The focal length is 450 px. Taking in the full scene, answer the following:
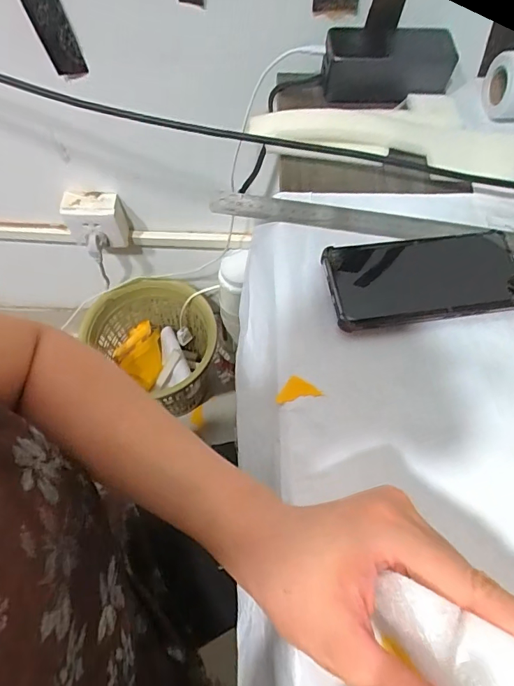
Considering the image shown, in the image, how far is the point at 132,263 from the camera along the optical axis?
907 millimetres

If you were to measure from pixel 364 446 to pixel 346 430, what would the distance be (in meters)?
0.017

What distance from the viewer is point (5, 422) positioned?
0.237 meters

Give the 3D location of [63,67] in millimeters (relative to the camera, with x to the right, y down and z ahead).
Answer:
(-237, -337, 545)

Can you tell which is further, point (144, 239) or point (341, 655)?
point (144, 239)

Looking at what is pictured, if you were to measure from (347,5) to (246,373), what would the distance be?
1.225 feet

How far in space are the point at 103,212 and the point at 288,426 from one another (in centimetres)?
53.2

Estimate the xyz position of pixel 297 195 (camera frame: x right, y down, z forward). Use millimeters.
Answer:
(39, -140, 425)

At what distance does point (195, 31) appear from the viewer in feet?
1.851

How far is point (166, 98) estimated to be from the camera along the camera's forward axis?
791 mm

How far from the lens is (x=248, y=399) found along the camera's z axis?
1.332ft

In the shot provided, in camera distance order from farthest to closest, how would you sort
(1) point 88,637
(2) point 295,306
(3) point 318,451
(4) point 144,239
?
(4) point 144,239 → (2) point 295,306 → (3) point 318,451 → (1) point 88,637

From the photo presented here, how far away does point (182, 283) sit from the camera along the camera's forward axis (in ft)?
3.093

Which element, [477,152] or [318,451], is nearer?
[318,451]

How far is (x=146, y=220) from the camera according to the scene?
0.781 metres

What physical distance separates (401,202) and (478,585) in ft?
1.137

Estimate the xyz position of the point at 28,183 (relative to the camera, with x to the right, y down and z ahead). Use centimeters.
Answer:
(-36.3, -25.4, 71.0)

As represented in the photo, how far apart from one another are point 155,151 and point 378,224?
13.64 inches

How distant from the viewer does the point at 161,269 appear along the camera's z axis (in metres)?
0.867

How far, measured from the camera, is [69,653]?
0.730ft

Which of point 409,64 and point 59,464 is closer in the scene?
point 59,464

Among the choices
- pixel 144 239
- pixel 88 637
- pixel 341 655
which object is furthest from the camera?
pixel 144 239

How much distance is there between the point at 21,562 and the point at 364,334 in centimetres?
27.5
